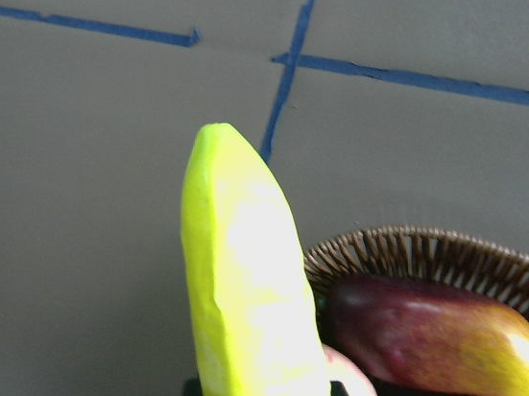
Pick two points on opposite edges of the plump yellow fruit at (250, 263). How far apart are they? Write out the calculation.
True size ~ 3.2 cm
Endpoints: (187, 276), (301, 254)
Size in pixels = sqrt((301 - 187)**2 + (276 - 254)**2) = 116 px
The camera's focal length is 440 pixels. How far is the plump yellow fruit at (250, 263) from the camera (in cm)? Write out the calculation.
Depth = focal length * true size / size in pixels = 440 * 3.2 / 116 = 12.1 cm
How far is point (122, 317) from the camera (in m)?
0.377
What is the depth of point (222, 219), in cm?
11.6
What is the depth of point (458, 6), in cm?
31.9
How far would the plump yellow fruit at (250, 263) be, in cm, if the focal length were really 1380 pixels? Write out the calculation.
Depth = focal length * true size / size in pixels = 1380 * 3.2 / 116 = 38.1 cm
